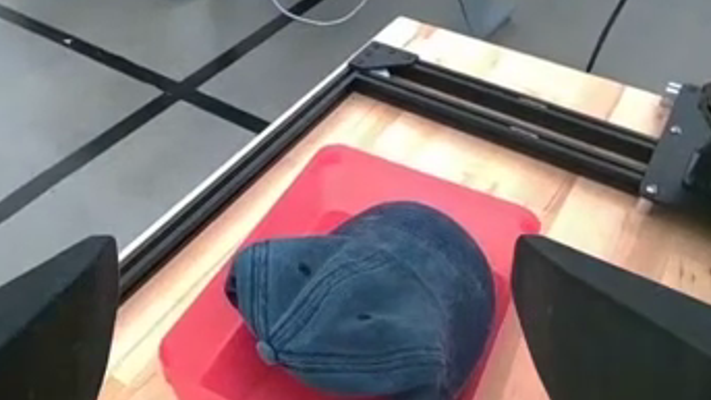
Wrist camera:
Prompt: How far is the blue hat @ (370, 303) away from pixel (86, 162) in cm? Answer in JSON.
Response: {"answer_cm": 175.3}

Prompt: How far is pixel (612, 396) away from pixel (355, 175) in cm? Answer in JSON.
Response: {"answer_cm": 52.2}

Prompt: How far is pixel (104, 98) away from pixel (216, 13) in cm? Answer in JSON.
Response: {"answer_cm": 71.1}

